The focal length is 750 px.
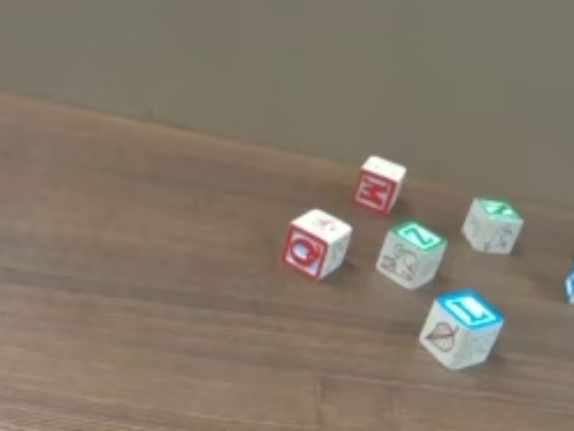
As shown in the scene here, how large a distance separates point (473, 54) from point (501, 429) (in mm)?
330

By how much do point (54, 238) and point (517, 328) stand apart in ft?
0.951

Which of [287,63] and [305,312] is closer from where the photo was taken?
[305,312]

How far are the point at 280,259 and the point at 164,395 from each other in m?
0.151

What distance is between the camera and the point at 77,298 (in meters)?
0.397

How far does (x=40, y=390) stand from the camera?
0.333 meters

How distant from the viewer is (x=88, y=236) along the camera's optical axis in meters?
0.451

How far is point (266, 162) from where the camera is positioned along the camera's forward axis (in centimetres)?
60.0

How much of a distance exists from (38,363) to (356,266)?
0.219 meters

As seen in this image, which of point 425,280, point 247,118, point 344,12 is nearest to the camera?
point 425,280

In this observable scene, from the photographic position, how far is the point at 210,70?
1.982 feet

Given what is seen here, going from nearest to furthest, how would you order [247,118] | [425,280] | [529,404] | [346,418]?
[346,418] < [529,404] < [425,280] < [247,118]

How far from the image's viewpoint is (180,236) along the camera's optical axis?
0.475m

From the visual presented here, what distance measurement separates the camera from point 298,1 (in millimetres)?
579

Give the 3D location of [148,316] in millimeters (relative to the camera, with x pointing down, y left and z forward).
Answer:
(54, 73, 397)

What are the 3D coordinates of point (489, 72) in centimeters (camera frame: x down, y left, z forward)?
(-11.6, -16.6, 61.0)

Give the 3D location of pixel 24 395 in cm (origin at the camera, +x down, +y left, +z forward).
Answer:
(7.9, 11.5, 32.8)

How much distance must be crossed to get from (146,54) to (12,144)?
5.13 inches

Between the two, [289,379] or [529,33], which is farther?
[529,33]

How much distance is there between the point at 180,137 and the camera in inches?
23.89

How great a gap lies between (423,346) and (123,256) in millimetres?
182

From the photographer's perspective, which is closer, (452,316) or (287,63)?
(452,316)

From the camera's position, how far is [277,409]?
0.356 m
